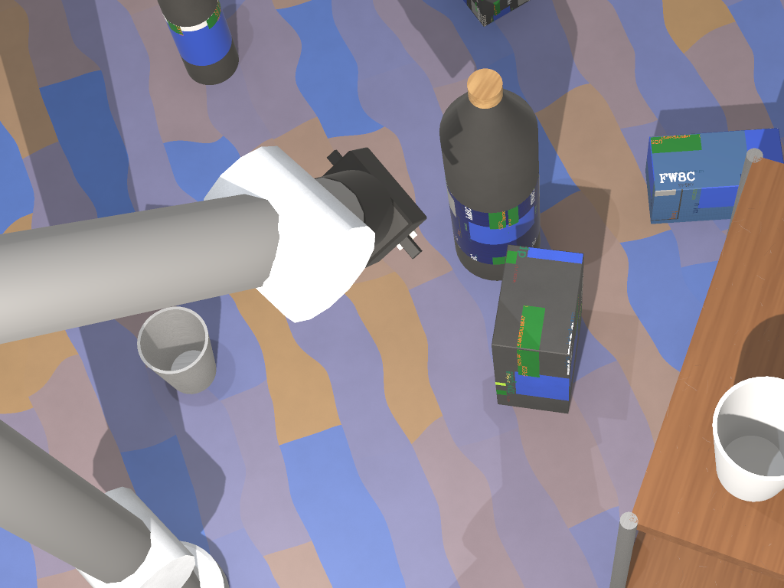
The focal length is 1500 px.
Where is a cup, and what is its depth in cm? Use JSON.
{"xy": [178, 349], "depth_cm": 151.7}
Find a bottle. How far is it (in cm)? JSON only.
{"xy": [491, 173], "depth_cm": 131.6}
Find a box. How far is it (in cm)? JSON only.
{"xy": [701, 172], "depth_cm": 147.2}
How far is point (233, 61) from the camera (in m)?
1.647
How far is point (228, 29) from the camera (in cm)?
161.3
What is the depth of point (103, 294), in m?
0.830
